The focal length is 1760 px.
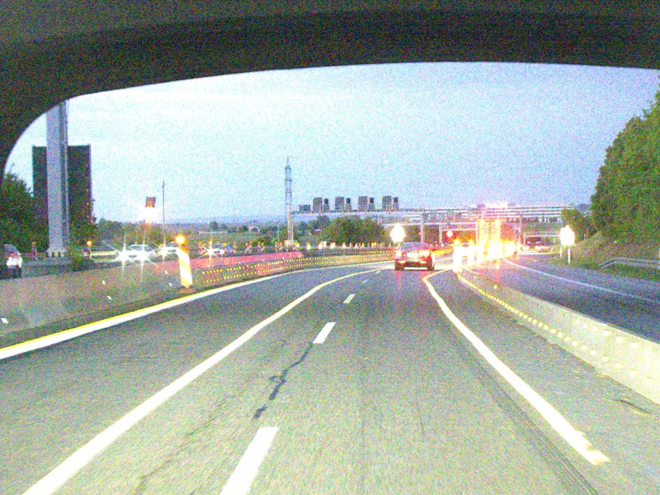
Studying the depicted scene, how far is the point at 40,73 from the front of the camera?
39.3 m

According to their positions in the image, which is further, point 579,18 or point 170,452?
point 579,18

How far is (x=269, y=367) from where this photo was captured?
20.2 metres

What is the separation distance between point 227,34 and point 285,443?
29195 mm

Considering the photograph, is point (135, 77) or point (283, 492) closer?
point (283, 492)

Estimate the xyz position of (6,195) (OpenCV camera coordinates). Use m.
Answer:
(-7.25, -1.16, 39.58)

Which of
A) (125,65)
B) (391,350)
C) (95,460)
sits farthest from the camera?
(125,65)

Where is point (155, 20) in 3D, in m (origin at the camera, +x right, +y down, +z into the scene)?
(-3.27, -4.24, 33.14)

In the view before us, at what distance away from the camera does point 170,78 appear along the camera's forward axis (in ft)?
137

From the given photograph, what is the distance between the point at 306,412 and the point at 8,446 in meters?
3.17

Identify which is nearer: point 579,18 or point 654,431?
point 654,431

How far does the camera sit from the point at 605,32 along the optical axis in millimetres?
45505

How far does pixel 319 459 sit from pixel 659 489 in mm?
2449

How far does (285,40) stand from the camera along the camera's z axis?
41.8 meters

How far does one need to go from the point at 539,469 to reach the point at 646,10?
27.7 metres

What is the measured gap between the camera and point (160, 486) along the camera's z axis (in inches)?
415

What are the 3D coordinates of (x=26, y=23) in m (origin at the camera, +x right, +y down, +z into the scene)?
(-5.51, -4.05, 32.11)

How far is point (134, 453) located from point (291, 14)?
75.4ft

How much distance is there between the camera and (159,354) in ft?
72.4

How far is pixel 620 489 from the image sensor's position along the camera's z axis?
1055 centimetres

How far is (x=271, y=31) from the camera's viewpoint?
41618 mm

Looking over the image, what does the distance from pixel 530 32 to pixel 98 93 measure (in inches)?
440

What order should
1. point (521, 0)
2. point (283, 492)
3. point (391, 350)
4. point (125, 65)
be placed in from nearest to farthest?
point (283, 492), point (391, 350), point (521, 0), point (125, 65)
